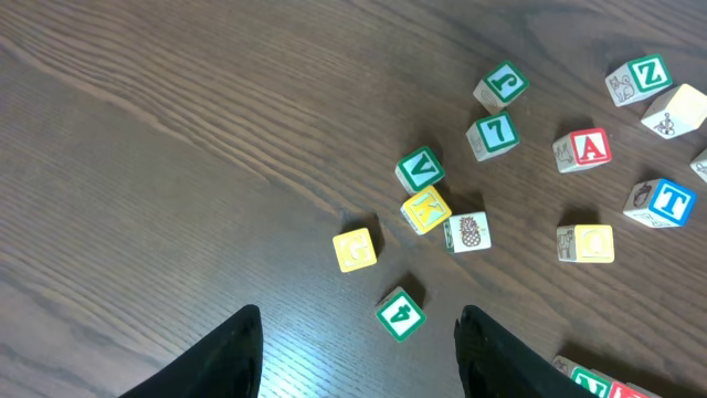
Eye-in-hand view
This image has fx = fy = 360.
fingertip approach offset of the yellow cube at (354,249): 17.4 centimetres
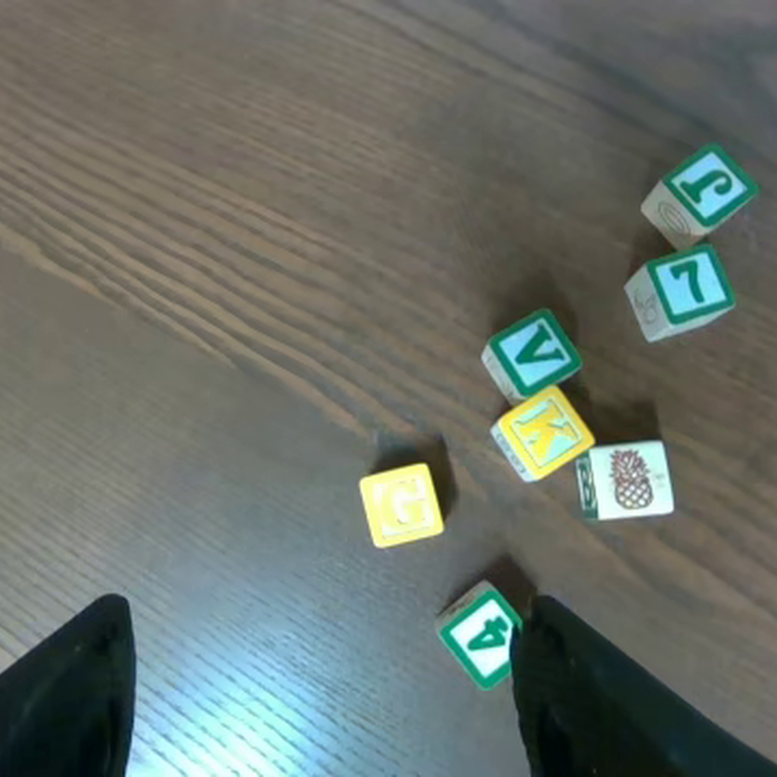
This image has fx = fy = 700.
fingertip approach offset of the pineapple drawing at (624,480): 17.1 centimetres
